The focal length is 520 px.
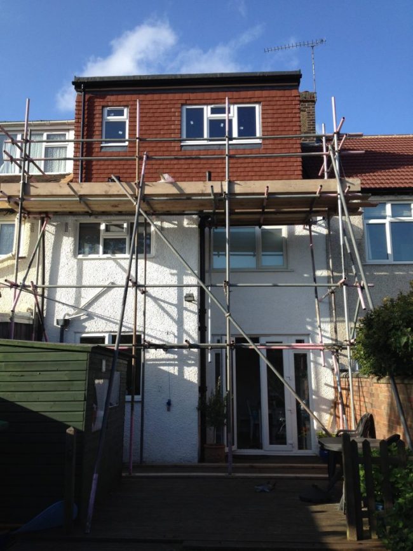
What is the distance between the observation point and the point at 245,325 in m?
10.8

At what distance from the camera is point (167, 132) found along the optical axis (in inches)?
458

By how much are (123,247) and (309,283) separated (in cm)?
398

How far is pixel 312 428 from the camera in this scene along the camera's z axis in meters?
10.3

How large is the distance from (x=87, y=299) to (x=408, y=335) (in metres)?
6.62

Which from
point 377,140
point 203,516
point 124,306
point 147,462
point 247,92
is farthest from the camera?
point 377,140

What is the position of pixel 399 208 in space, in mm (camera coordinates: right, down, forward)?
(4187, -1449, 11359)

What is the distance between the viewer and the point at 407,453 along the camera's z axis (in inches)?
208

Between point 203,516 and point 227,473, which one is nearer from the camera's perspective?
point 203,516

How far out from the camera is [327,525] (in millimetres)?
5730

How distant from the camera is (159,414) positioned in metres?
9.95

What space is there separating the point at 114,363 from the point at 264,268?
4.85 m

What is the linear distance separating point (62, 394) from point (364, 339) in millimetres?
3925

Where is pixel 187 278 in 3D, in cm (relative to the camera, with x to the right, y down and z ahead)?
(-39, 6, 1059)

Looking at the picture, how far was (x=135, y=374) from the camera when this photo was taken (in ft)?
33.8

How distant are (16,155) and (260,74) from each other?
21.2 feet

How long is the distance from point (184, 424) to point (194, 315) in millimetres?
2092

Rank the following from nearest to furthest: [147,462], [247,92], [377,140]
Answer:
[147,462] → [247,92] → [377,140]

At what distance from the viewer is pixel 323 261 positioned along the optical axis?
11.0 meters

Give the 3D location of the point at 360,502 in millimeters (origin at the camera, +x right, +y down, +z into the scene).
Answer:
(1551, 2283, 5266)

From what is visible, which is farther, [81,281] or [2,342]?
[81,281]

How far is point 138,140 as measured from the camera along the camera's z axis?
9.88 m
